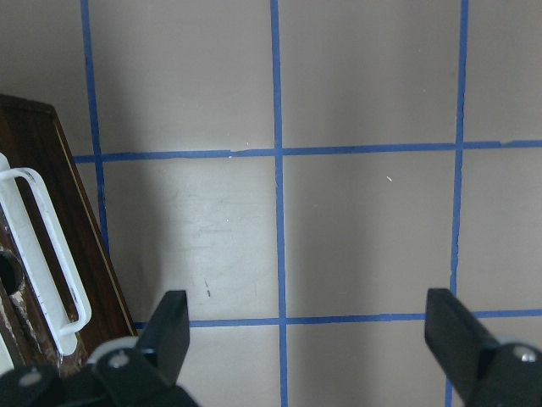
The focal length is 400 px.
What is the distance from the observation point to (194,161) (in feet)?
1.699

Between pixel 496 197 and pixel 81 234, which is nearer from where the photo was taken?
pixel 81 234

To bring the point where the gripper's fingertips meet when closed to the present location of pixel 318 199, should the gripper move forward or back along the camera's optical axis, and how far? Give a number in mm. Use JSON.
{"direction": "forward", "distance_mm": 368}

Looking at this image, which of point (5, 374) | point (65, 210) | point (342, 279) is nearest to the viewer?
point (5, 374)

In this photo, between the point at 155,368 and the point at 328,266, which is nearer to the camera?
the point at 155,368

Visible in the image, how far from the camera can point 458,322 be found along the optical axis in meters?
0.119

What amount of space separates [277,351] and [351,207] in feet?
0.754

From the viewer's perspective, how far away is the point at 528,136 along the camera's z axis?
20.33 inches

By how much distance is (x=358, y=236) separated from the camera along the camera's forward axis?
536mm

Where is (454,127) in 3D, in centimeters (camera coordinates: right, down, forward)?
(22.9, -9.6, 51.4)

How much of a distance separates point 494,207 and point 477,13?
0.249m

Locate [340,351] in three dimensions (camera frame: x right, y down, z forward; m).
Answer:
(0.088, 0.212, 0.563)

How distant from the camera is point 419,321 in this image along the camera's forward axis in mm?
556

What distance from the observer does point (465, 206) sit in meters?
0.531

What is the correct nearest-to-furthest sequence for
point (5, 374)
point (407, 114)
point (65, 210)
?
point (5, 374) < point (65, 210) < point (407, 114)

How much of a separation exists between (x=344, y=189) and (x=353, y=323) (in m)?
0.190

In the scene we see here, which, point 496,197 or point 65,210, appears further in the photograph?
point 496,197

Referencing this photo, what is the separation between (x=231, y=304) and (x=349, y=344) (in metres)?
0.176

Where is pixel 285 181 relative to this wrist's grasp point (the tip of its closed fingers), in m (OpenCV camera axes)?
(-0.001, -0.065, 0.364)

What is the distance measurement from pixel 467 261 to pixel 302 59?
349 millimetres

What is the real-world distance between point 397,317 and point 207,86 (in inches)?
15.93

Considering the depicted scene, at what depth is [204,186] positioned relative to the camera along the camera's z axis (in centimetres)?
52.3

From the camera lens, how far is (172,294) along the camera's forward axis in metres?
0.144

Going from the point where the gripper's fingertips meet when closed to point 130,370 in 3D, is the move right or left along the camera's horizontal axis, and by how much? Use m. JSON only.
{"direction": "left", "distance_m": 0.047}

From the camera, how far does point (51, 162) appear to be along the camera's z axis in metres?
0.467

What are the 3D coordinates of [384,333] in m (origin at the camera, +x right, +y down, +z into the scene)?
(0.150, 0.186, 0.559)

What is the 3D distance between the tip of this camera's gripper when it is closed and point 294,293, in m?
0.399
